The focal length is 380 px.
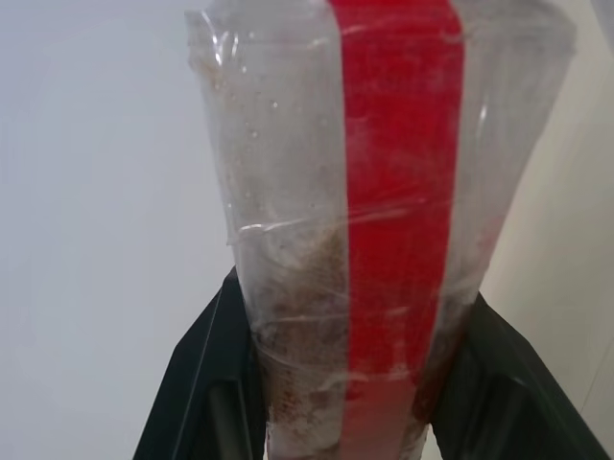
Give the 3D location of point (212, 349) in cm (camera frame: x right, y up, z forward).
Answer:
(-1.6, -1.9, 6.1)

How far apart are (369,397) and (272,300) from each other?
0.024 metres

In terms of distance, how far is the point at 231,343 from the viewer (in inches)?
2.42

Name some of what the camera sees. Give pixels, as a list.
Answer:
- bottle (384, 219)

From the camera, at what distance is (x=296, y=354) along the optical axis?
2.49 inches

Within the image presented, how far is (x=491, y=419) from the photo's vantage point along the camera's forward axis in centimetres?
6.2

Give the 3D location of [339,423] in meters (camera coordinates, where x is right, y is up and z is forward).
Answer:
(0.006, -0.034, 0.068)

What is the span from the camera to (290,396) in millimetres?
67

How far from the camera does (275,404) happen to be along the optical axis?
2.73 inches

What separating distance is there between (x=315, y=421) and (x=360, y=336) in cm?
2.0

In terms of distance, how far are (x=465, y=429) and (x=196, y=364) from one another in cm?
4.7

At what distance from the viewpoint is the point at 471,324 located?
0.213 ft

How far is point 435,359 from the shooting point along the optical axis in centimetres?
6.5

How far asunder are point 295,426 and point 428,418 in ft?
0.084

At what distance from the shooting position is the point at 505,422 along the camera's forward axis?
0.201 ft
